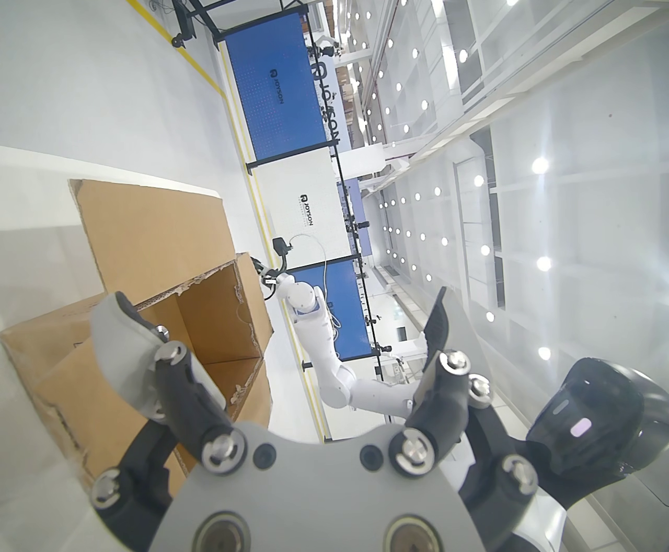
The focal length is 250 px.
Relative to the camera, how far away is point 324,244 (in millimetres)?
3225

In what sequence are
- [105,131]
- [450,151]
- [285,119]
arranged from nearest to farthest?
[105,131] < [285,119] < [450,151]

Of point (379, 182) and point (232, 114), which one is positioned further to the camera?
point (379, 182)

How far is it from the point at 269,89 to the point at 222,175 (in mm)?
1361

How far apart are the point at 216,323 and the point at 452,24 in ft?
20.831

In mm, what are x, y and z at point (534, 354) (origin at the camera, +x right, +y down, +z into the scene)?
(3851, 1318, 4295)

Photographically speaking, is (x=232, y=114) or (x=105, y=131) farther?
(x=232, y=114)

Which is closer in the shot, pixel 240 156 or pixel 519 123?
pixel 240 156

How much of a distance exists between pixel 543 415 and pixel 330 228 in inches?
113.18

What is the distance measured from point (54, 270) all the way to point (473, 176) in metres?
6.182

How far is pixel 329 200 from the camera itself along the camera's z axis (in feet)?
10.071

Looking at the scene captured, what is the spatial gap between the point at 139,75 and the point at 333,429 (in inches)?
177.39

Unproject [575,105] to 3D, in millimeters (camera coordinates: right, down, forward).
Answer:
(3312, -2265, 2884)

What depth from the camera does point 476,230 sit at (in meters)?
5.183

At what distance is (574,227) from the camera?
3.286m

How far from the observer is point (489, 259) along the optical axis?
501.3 centimetres

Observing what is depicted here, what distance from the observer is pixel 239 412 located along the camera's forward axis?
40.4 cm

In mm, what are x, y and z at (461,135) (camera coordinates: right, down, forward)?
(2815, -2888, 4819)

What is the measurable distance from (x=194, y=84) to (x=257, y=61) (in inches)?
44.81

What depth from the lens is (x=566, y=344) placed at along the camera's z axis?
3.694m

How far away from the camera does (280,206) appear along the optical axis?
3.125 m

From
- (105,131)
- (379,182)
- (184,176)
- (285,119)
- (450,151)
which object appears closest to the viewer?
(105,131)

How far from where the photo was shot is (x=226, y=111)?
274.1 cm
